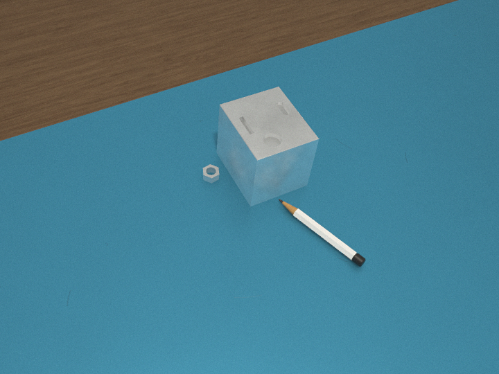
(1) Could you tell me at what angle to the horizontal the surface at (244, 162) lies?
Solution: ~90°
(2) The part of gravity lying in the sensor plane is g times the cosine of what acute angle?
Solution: ~52°
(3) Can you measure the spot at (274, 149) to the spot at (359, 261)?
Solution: ~13 centimetres
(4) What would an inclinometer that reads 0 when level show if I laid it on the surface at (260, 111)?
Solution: ~0°
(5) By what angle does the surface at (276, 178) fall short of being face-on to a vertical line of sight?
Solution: ~90°
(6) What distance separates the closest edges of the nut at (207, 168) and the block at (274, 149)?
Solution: ~1 centimetre
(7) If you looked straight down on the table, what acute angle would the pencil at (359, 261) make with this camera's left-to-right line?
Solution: ~42°
